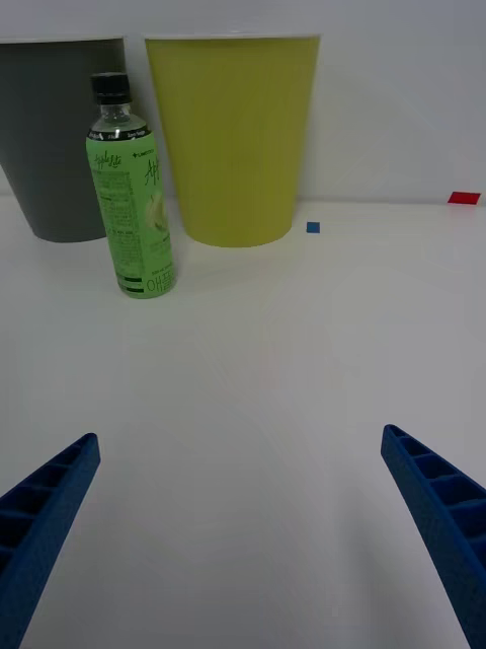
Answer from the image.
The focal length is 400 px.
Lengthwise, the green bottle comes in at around 8 inches.
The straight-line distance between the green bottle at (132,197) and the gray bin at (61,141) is 7 inches.
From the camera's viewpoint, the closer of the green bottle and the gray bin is the green bottle.
